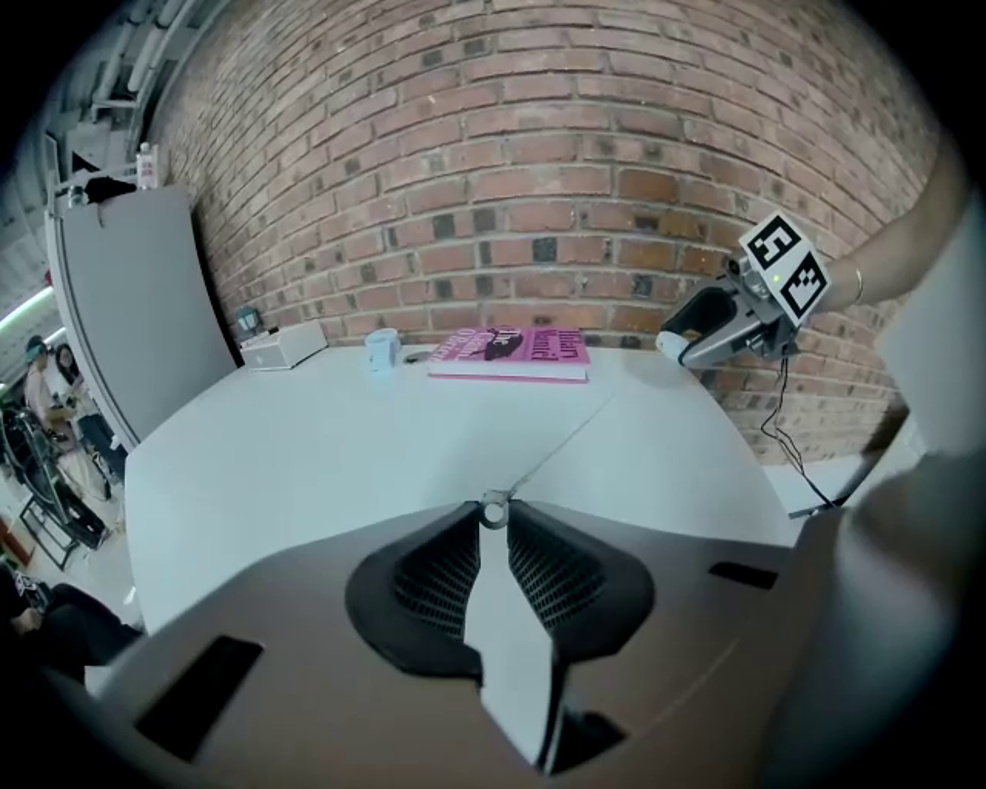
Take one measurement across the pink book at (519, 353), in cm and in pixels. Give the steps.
Physical size ≈ 23.3 cm
Endpoints: (433, 351), (587, 355)
Size in pixels = √((587 - 433)² + (355 - 351)²) = 154 px
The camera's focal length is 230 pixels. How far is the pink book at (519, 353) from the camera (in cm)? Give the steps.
Distance = focal length × physical size / size in pixels = 230 × 23.3 / 154 = 34.8 cm
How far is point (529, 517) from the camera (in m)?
0.091
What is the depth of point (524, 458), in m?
0.208
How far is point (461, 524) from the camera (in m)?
0.092
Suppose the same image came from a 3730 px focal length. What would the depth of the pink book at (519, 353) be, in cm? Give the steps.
Distance = focal length × physical size / size in pixels = 3730 × 23.3 / 154 = 564.3 cm
